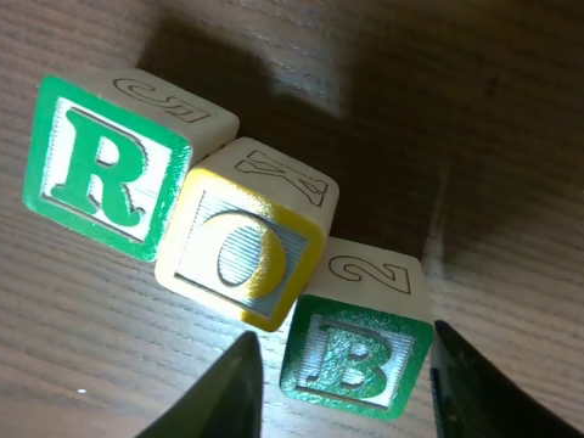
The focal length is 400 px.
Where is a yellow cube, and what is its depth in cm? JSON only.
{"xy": [246, 237], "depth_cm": 7.9}
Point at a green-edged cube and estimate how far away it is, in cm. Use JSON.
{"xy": [124, 128], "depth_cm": 7.3}
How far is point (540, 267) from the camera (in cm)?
10.8
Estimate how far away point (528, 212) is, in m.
0.10
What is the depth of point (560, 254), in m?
0.11
